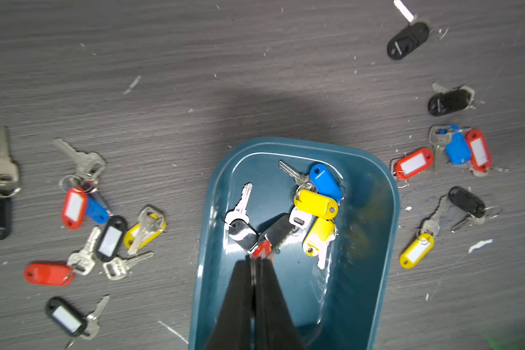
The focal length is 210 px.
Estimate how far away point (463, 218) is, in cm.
26.2
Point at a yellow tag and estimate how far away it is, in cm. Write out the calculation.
Position in the image: (417, 250)
Edges: (402, 266), (430, 235)
Apparent span = sqrt((430 - 402)^2 + (266 - 235)^2) = 42 px
Real span ≈ 4.9 cm
Distance = focal length * real span / apparent span = 210 * 4.9 / 42 = 24.5 cm
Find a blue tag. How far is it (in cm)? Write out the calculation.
Position in the image: (320, 176)
Edges: (313, 166), (336, 201)
Apparent span = sqrt((336 - 313)^2 + (201 - 166)^2) = 42 px
Real span ≈ 4.5 cm
Distance = focal length * real span / apparent span = 210 * 4.5 / 42 = 22.5 cm
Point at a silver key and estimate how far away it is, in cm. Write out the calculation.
Position in the image: (115, 267)
Edges: (106, 274), (149, 251)
Apparent span = sqrt((149 - 106)^2 + (274 - 251)^2) = 49 px
Real span ≈ 5.1 cm
Distance = focal length * real span / apparent span = 210 * 5.1 / 49 = 21.9 cm
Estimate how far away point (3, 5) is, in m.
0.196
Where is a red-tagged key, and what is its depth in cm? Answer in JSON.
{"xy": [76, 201], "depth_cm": 21.0}
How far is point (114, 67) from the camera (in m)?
0.210
